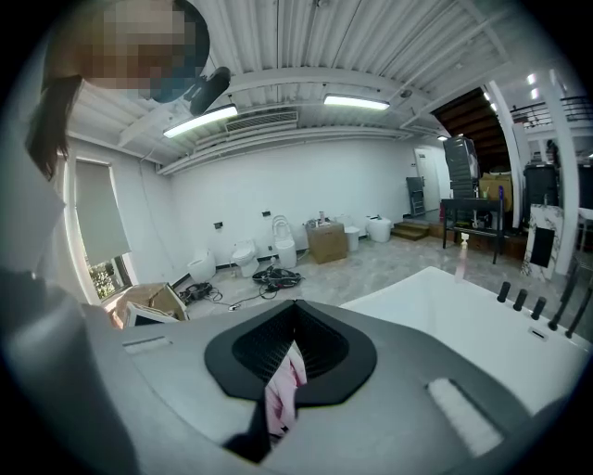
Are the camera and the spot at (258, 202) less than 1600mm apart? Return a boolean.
False
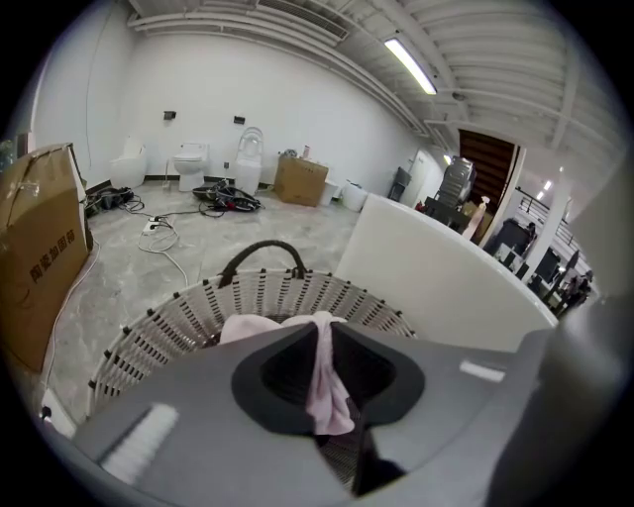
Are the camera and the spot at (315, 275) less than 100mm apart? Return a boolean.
False
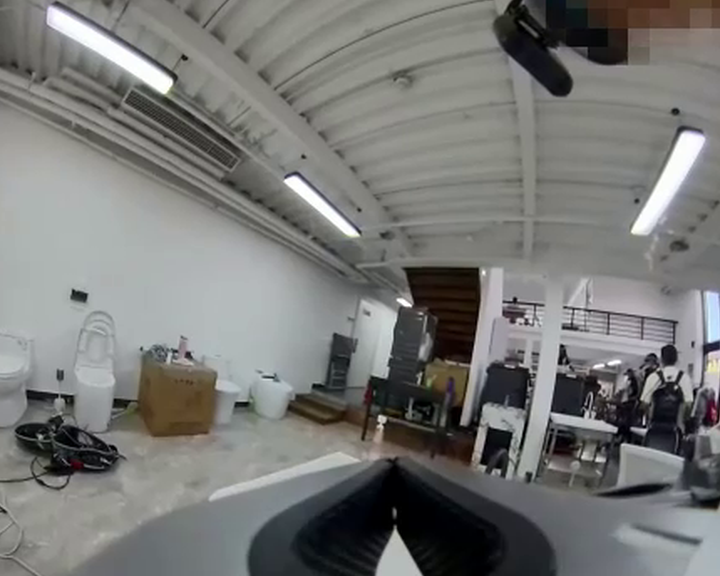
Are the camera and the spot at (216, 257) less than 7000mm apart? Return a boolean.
True
